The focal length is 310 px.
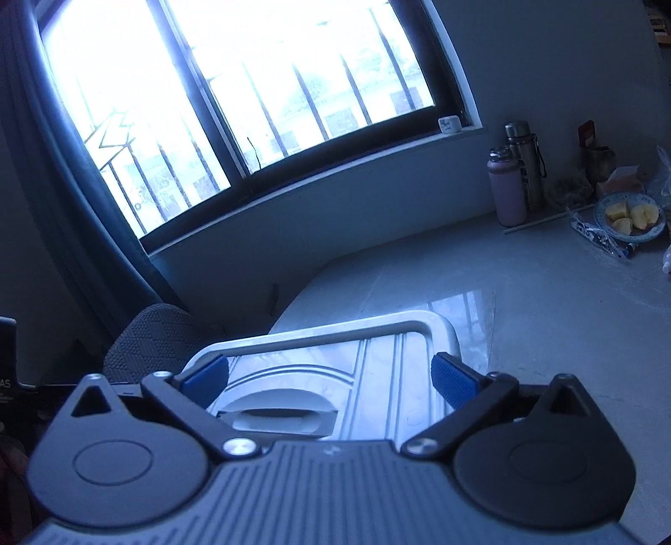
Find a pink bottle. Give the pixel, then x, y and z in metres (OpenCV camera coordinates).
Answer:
(507, 184), at (0.399, -0.229, 0.622)

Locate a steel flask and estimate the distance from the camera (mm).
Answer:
[526,167], 622 mm

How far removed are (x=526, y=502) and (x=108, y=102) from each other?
57.34 inches

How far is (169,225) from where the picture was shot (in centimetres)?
106.6

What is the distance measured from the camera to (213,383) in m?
0.109

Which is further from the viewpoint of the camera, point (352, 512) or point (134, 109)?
point (134, 109)

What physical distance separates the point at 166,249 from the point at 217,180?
30.2 centimetres

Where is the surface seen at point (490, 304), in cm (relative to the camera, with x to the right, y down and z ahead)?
(27.1, 3.6, 49.9)

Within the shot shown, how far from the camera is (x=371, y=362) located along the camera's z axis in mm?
240

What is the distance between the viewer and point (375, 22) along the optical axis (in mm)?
688

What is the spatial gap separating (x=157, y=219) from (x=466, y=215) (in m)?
1.139

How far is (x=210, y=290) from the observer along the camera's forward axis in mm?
1051

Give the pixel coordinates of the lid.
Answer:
[377,356]

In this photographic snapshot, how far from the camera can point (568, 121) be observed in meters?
0.570

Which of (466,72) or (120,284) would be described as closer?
(466,72)

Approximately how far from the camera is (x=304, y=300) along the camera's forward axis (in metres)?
0.796

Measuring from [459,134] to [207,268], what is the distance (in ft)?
2.880

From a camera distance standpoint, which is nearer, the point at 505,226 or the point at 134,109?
the point at 505,226

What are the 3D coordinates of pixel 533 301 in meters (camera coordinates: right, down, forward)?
(0.334, 0.030, 0.453)

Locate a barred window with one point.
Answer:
(209, 105)

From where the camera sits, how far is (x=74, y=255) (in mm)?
797
